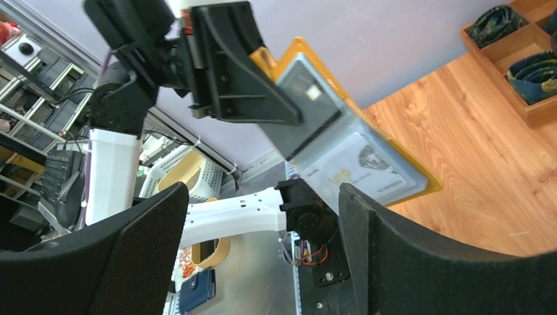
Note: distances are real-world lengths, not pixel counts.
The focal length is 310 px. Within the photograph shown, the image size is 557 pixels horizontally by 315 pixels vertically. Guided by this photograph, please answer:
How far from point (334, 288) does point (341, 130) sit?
0.400 metres

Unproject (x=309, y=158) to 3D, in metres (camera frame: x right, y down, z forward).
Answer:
(0.026, 0.001, 0.265)

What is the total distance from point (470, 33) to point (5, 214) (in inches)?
181.63

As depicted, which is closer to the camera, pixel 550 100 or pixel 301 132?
pixel 301 132

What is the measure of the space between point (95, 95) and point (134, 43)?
72 millimetres

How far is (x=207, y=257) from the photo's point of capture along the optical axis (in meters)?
0.787

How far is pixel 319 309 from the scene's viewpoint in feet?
1.772

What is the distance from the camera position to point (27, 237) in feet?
11.601

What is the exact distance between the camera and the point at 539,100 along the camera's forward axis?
452mm

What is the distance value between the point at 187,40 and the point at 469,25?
2.016ft

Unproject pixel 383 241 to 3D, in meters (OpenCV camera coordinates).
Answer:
(0.030, 0.024, 0.089)

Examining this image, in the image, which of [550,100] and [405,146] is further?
[405,146]

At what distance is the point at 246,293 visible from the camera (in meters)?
0.662

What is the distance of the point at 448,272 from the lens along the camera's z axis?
57mm

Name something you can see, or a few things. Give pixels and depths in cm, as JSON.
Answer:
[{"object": "card holder", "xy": [319, 116], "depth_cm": 23.9}]

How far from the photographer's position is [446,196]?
0.510 meters

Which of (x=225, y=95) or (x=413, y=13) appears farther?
(x=413, y=13)

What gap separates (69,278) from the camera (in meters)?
0.064
